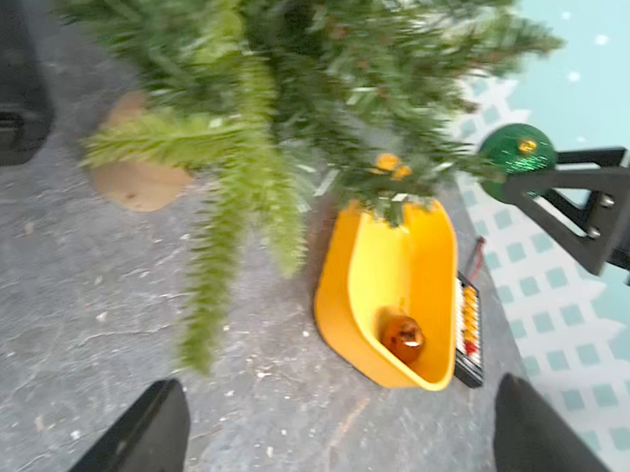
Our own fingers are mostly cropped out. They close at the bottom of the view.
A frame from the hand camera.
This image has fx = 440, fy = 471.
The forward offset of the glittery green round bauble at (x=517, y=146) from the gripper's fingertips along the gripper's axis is 238mm.
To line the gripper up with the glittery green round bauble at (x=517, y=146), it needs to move 136mm to the right.
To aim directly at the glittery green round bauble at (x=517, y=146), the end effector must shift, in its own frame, down.
